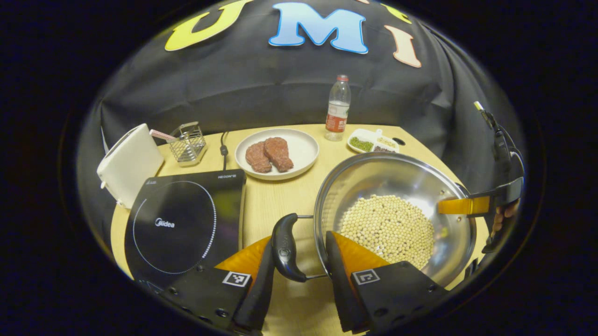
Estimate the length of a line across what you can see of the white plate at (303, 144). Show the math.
Actual span ≈ 21.9 cm
Edge pixels: (234, 154), (318, 154)
Span in the image = 318 - 234 = 84 px
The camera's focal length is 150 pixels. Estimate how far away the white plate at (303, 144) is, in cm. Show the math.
Depth = focal length × actual span / span in the image = 150 × 21.9 / 84 = 39.1 cm
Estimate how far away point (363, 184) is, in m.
0.24
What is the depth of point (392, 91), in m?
0.46
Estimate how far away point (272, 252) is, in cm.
10.8
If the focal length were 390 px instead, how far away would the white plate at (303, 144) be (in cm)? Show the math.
Depth = focal length × actual span / span in the image = 390 × 21.9 / 84 = 101.7 cm
